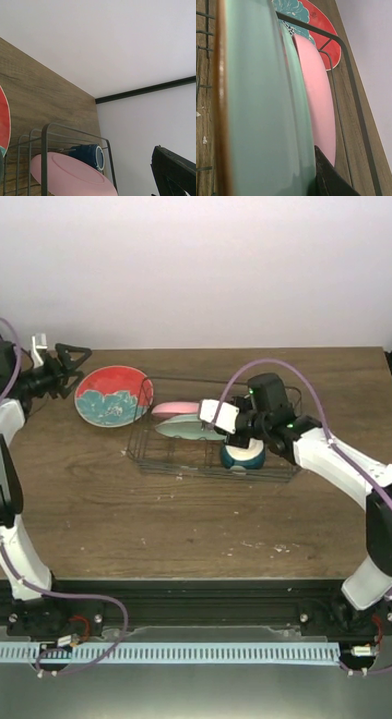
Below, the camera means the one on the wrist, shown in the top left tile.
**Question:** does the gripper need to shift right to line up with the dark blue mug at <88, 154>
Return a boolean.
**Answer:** True

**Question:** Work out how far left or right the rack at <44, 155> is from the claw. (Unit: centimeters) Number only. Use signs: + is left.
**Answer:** 4.7

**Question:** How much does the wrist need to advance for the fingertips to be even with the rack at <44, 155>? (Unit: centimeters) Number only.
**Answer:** 10.5

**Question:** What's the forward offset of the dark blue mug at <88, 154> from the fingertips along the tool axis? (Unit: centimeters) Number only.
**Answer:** 28.7

